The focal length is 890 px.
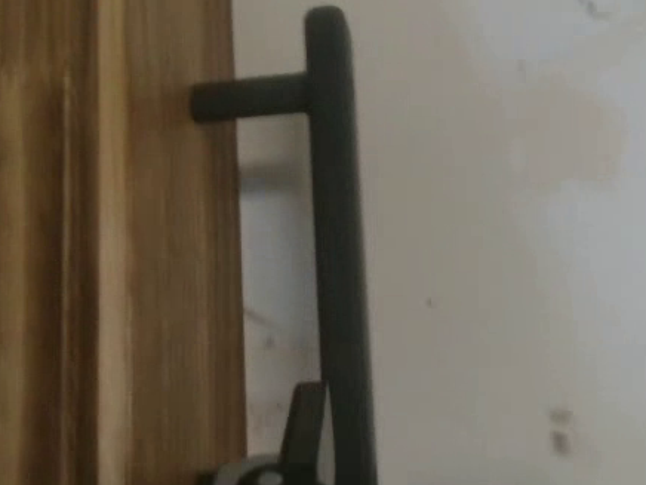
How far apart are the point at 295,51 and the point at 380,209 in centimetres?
7.7

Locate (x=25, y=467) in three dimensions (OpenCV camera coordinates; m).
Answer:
(-0.070, 0.053, 0.216)

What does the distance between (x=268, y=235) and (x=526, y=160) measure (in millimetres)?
105

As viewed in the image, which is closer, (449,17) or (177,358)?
(177,358)

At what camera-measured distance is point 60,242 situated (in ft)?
0.751

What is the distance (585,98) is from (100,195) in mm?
197

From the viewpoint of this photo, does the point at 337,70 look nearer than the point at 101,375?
No

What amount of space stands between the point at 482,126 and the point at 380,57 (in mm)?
51

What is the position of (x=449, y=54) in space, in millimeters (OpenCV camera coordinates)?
(51, -75, 357)

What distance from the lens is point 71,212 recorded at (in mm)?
232

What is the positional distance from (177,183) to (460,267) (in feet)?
0.382

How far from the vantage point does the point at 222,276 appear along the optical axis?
0.325 m

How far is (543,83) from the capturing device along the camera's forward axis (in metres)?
0.347

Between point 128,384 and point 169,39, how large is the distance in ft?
0.388

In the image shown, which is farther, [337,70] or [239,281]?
[239,281]

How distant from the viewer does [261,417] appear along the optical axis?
1.121 feet

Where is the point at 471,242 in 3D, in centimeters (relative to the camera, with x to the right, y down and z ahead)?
(5.7, 0.0, 34.1)

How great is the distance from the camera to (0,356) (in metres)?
0.223

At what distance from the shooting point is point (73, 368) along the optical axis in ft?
0.721

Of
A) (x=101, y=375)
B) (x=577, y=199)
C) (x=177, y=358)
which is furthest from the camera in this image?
(x=577, y=199)

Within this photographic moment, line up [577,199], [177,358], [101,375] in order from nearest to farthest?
[101,375]
[177,358]
[577,199]

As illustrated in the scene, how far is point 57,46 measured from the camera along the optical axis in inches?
9.50

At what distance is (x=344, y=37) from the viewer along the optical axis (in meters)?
0.301
